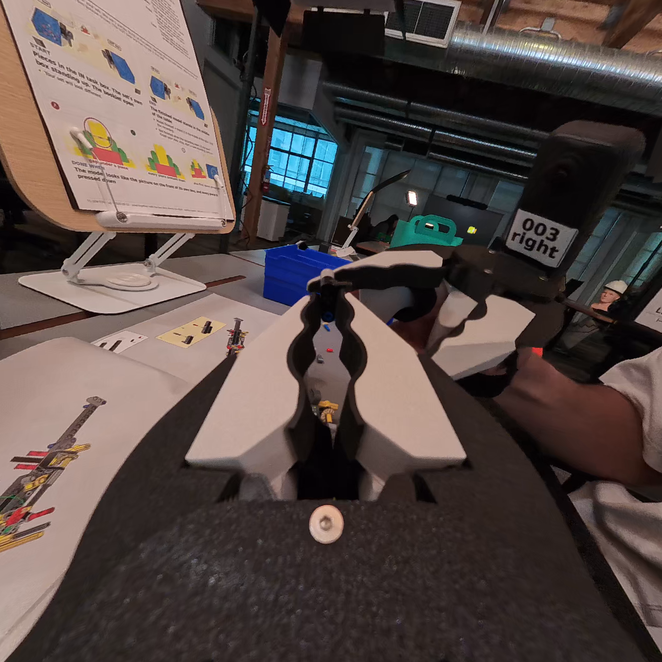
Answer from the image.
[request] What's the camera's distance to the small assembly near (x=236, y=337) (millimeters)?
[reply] 420 mm
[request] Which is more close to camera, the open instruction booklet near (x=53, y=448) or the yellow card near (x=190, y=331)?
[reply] the open instruction booklet
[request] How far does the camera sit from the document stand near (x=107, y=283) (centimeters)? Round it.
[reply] 45 cm
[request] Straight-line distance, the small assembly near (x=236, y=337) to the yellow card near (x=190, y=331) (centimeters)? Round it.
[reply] 6 cm
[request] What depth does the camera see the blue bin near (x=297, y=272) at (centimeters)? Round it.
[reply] 57 cm
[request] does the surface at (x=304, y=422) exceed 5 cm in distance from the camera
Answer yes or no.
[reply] yes
